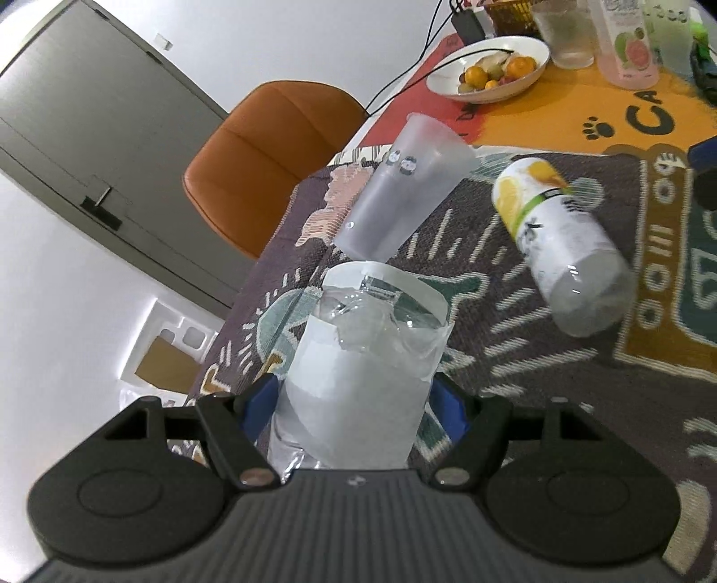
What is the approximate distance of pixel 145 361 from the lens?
1.35m

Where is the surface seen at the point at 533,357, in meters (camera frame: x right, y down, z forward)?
(0.124, 0.040, 0.206)

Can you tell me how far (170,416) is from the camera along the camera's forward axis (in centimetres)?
8.1

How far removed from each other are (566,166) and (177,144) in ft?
5.22

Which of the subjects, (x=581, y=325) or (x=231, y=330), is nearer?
(x=581, y=325)

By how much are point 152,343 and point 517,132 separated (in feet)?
5.33

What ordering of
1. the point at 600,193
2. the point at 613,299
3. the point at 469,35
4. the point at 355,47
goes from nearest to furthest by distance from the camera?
1. the point at 613,299
2. the point at 600,193
3. the point at 469,35
4. the point at 355,47

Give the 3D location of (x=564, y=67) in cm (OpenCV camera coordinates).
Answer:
(30.2, -33.6, 32.1)

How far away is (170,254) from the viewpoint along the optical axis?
1396mm

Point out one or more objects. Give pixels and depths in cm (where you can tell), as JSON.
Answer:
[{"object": "woven mat", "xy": [516, 359], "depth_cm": 21.3}, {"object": "clear bottle", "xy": [363, 377]}, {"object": "cup", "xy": [403, 191], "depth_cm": 28.4}, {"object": "lemon bottle", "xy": [563, 249], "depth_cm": 16.7}]

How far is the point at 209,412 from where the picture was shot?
87 millimetres

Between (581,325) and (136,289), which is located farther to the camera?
(136,289)

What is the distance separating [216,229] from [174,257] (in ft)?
3.29

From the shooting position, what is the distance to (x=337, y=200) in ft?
1.42

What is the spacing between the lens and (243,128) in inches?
26.41

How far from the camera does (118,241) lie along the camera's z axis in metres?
1.20

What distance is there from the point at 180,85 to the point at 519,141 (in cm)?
159.8

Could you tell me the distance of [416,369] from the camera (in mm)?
129
